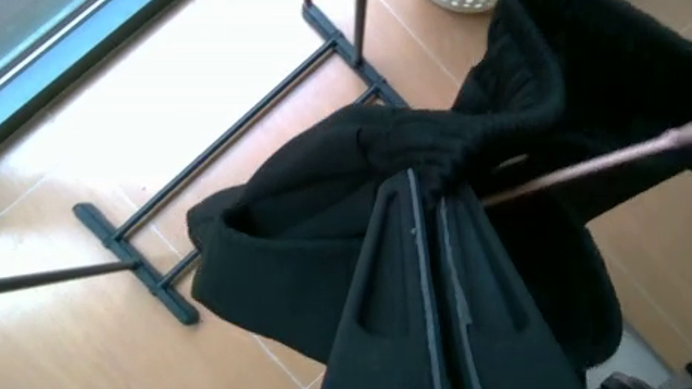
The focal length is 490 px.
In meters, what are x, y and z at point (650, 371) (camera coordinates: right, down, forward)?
(0.639, 0.373, 0.957)

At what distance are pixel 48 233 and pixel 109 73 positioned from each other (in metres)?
0.42

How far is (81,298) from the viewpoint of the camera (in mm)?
1217

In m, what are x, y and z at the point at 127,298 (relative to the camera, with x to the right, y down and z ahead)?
(-0.529, 0.253, 1.215)

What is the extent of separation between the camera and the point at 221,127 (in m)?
1.24

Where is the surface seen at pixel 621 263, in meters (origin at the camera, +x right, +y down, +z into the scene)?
(0.730, 0.181, 1.232)

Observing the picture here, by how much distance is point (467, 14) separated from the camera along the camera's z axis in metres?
1.26

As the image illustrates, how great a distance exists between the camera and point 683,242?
1.23m

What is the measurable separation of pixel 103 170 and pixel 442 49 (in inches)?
35.29

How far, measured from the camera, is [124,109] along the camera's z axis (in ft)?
4.09

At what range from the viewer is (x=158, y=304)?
1.21 meters

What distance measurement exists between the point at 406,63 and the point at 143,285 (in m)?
0.85

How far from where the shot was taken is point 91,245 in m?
1.22

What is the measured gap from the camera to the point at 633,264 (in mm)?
1230

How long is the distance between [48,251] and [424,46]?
1054 mm

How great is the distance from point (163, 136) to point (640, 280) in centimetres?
128.8

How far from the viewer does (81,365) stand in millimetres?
1206

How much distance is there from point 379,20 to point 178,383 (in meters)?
1.04
